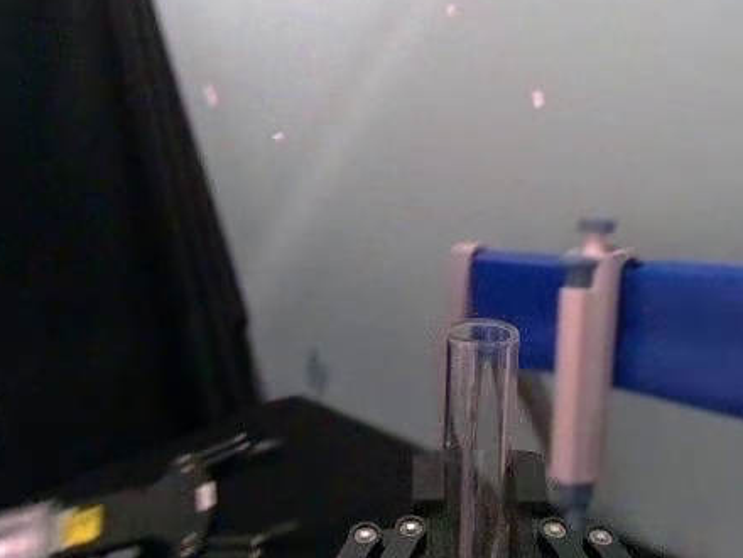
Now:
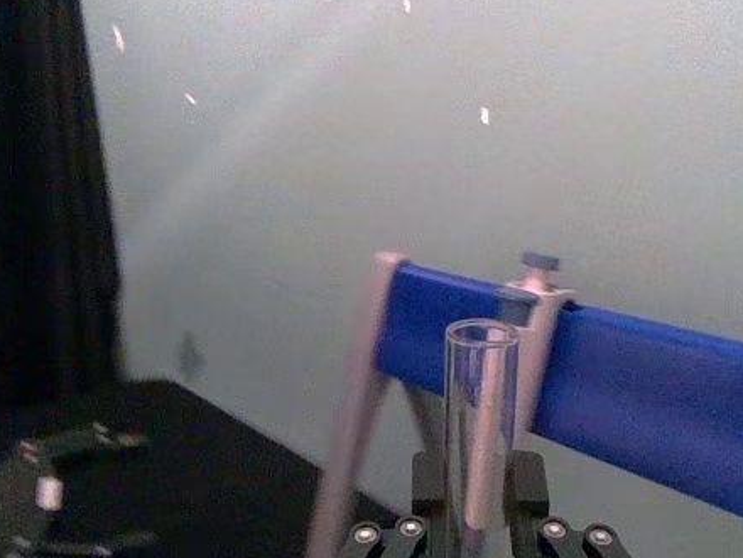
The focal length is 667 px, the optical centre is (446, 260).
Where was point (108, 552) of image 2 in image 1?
[259, 541]
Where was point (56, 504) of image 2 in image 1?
[212, 504]
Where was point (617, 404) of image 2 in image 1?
[688, 350]
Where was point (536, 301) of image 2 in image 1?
[597, 264]
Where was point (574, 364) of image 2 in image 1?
[644, 318]
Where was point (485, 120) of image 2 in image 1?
[539, 104]
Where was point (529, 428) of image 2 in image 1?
[611, 384]
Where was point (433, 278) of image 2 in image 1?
[505, 260]
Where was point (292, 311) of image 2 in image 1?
[397, 316]
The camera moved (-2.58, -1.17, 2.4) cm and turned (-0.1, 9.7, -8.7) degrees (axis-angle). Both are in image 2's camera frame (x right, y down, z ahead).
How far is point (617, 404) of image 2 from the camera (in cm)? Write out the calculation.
Match in image 1: (688, 350)
Lens distortion: small
With the camera's turn undone = (688, 350) rotated by (0.1, -9.7, 8.7) degrees = (552, 371)
Disparity in x = 552 - 617 = -65 px
Pixels from centre = 552 - 446 = 106 px
Depth = (focal length * move right - pixels from centre * move ahead) / disparity = (667 * (-2.58) - 106 * 2.4) / (-65) = (-1720.86 - 254.4) / (-65) = -1975.26 / (-65) = 30.4 cm
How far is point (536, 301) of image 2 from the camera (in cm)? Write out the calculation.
Match in image 1: (597, 264)
Lens distortion: small
With the camera's turn undone = (597, 264) rotated by (0.1, -9.7, 8.7) degrees = (480, 277)
Disparity in x = 480 - 536 = -56 px
Pixels from centre = 480 - 446 = 34 px
Depth = (focal length * move right - pixels from centre * move ahead) / disparity = (667 * (-2.58) - 34 * 2.4) / (-56) = (-1720.86 - 81.6) / (-56) = -1802.46 / (-56) = 32.2 cm
